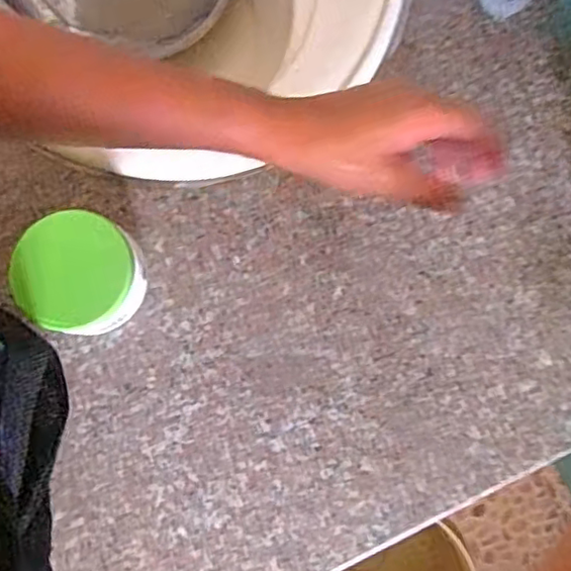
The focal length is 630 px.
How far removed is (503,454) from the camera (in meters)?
0.509

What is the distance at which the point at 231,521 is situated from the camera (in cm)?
51.1

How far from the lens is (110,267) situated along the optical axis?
47.6 centimetres

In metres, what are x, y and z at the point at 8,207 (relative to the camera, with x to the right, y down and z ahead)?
(-0.242, -0.069, 0.551)

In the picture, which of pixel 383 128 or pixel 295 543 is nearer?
pixel 383 128

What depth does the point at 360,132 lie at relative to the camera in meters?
0.352

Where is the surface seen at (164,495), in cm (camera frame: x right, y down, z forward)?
(-9.7, 16.8, 51.6)

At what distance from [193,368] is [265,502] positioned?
12.2cm

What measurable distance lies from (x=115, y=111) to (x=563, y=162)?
38.2 centimetres

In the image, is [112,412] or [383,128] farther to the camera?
[112,412]

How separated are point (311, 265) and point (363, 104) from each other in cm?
19.9

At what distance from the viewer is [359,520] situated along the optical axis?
507 mm

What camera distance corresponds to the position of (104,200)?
54.4 cm

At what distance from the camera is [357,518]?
1.667 ft

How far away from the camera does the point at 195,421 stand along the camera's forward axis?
52.3cm

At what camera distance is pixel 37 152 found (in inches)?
21.56

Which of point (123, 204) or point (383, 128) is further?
point (123, 204)

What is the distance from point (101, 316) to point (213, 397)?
116 mm

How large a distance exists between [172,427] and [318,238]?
199 mm

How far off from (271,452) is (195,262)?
0.555 ft

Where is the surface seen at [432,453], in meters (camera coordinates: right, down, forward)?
(0.118, 0.134, 0.511)
